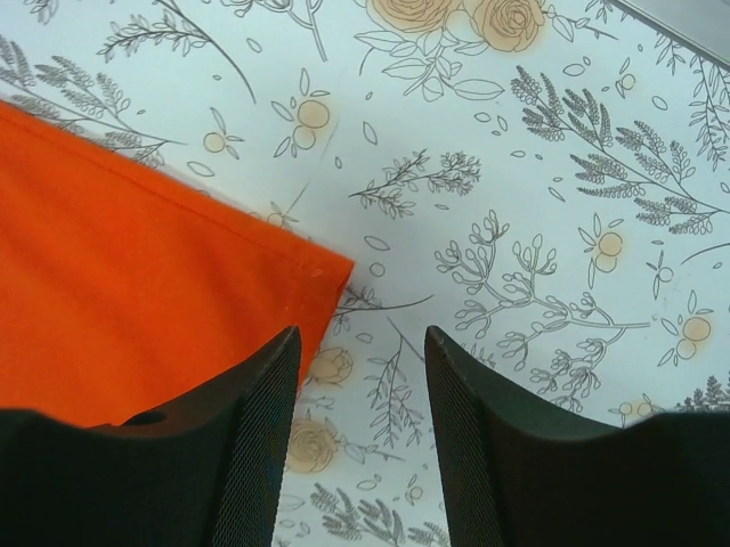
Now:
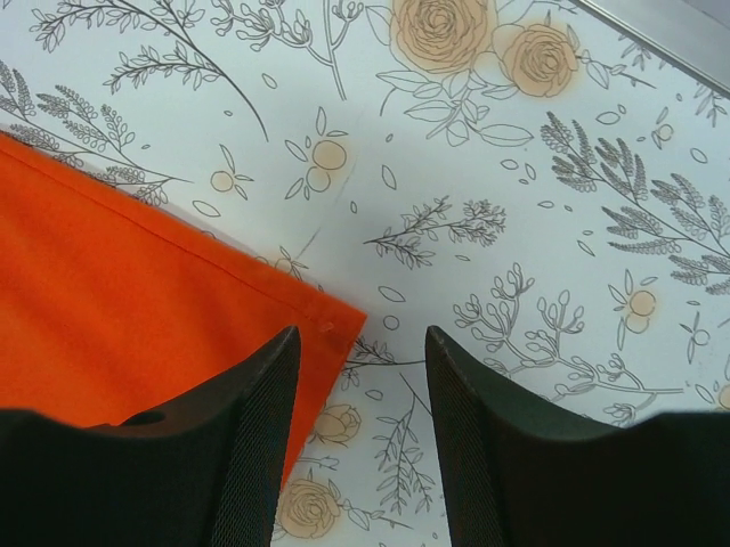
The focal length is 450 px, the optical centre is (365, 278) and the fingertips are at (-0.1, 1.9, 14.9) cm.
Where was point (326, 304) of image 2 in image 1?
[316, 254]
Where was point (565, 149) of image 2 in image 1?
[534, 101]
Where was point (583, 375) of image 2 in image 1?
[557, 313]
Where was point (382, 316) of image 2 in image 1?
[369, 263]
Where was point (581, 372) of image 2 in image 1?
[555, 310]
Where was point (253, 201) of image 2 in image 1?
[244, 160]
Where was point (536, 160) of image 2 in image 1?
[507, 112]
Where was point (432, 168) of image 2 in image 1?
[410, 123]
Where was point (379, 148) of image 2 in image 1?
[359, 106]
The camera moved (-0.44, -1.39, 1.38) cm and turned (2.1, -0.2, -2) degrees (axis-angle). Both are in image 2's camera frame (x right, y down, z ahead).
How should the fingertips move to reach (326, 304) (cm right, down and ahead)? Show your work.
Match in image 1: (316, 254)
Lens distortion: small
With the camera's turn undone = (316, 254) rotated by (-2.1, 0.2, 2) degrees = (318, 269)
Parallax in y = 269 - 304 = -35 px
Pixels from centre = 269 - 278 = -9 px
Depth = (focal length * move down - pixels from centre * move ahead) / parallax = (450 * (-1.39) - (-9) * 1.38) / (-35) = (-625.5 - (-12.42)) / (-35) = -613.08 / (-35) = 17.5 cm
Right of the camera = (x - centre x) * depth / focal length = (326 - 365) * 17.5 / 450 = -1.5 cm
Down from the camera = (y - centre y) * depth / focal length = (304 - 278) * 17.5 / 450 = 1.0 cm
Offset = (right, down, depth) - fingertips = (-1.5, 1.0, 17.5) - (-0.1, 1.9, 14.9) = (-1.4, -0.9, 2.6) cm
Would closing now pinch that exact spot? no
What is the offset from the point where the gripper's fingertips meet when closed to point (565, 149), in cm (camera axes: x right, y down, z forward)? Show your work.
Match in image 1: (534, 101)
Lens distortion: small
With the camera's turn undone = (534, 101) rotated by (-2.1, 0.2, 2) degrees = (539, 125)
Parallax in x = 539 - 565 = -26 px
Pixels from centre = 539 - 365 = 174 px
Depth = (focal length * move right - pixels from centre * move ahead) / parallax = (450 * (-0.44) - 174 * 1.38) / (-26) = (-198 - 240.12) / (-26) = -438.12 / (-26) = 16.9 cm
Right of the camera = (x - centre x) * depth / focal length = (565 - 365) * 16.9 / 450 = 7.5 cm
Down from the camera = (y - centre y) * depth / focal length = (149 - 278) * 16.9 / 450 = -4.8 cm
Offset = (right, down, depth) - fingertips = (7.5, -4.8, 16.9) - (-0.1, 1.9, 14.9) = (7.6, -6.7, 2.0) cm
Would closing now pinch that exact spot? no
